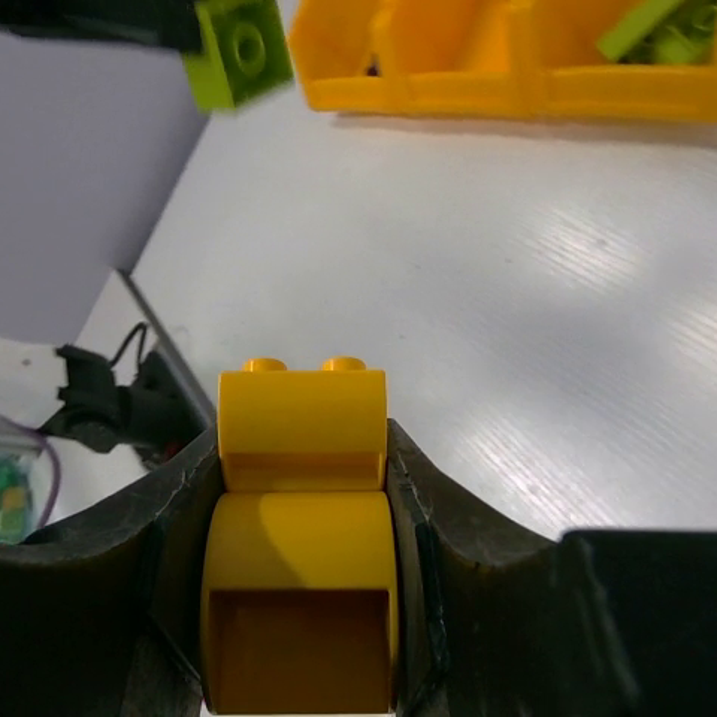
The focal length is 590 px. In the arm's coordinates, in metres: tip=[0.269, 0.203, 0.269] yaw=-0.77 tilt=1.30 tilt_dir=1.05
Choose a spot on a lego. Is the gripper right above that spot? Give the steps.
Lego: at (245, 60)
Where the gripper would land: (631, 496)
Error right in the picture ~ -0.018 m
Error up in the picture ~ 0.123 m
Picture right, in the arm's axes = (cos(yaw), sin(yaw)) = (cos(-0.77), sin(-0.77)) = (0.718, -0.696)
Picture up, in the arm's axes = (-sin(yaw), cos(yaw)) = (0.696, 0.718)
Move = error right * picture right + error up * picture up = -0.018 * (0.718, -0.696) + 0.123 * (0.696, 0.718) = (0.073, 0.101) m
New position = tip + move = (0.269, 0.203) + (0.073, 0.101) = (0.342, 0.304) m
Distance to move = sqrt(0.073**2 + 0.101**2) = 0.125 m
Lined up (within 0.02 m)? 0.125 >= 0.02, so no
